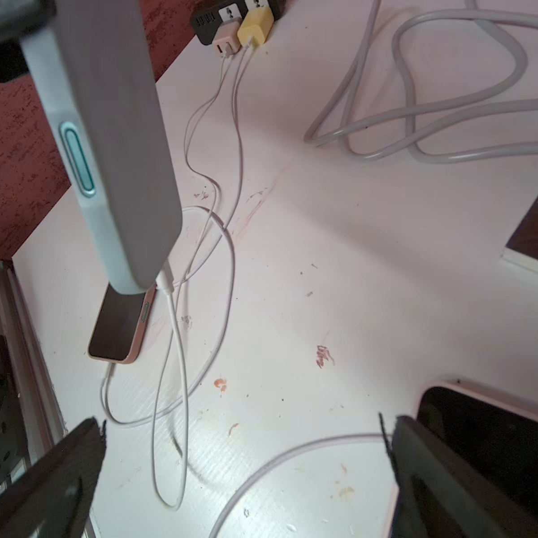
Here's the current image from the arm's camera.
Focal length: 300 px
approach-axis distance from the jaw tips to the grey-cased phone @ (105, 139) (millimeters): 40
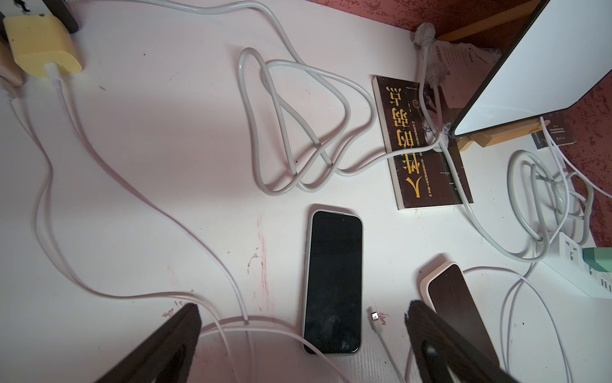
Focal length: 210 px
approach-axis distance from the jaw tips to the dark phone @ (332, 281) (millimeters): 118
